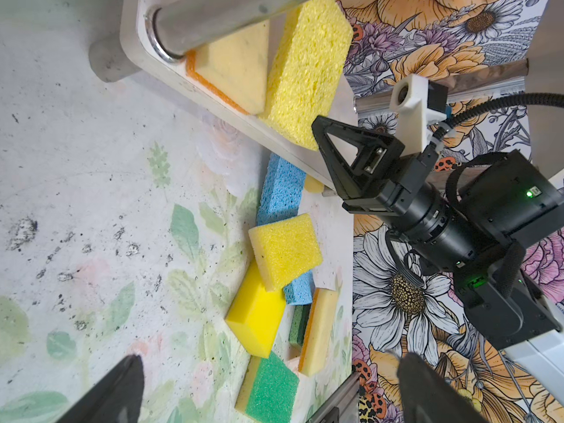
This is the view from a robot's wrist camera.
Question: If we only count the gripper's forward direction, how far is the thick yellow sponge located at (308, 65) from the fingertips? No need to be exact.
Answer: 218 millimetres

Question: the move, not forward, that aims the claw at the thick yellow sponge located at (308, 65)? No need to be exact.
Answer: 29 millimetres right and 74 millimetres up

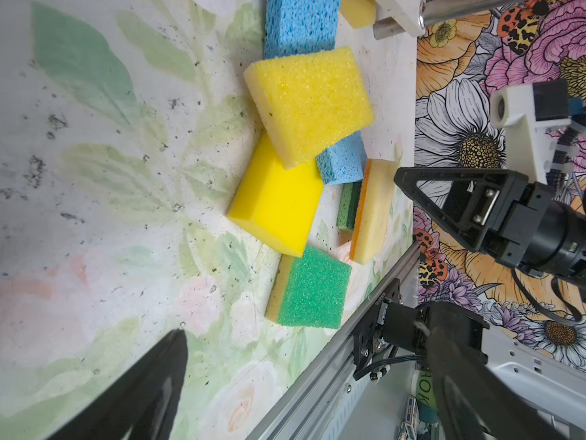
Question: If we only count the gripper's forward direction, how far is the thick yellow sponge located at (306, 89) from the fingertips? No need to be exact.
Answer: 145 millimetres

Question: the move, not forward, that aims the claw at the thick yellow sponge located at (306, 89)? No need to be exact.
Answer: 3 millimetres left and 64 millimetres up

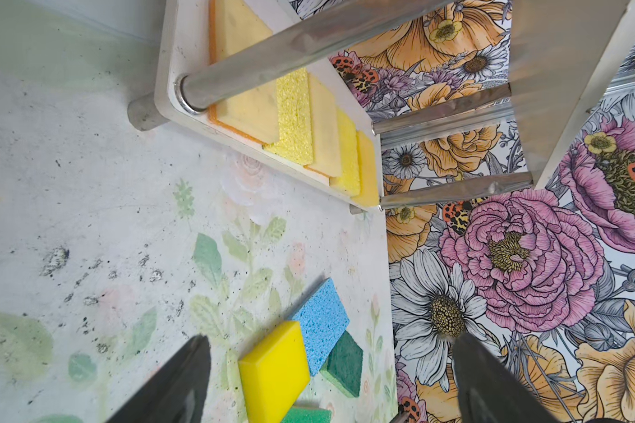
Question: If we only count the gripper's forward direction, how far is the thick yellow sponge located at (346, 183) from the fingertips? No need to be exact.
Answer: 329 millimetres

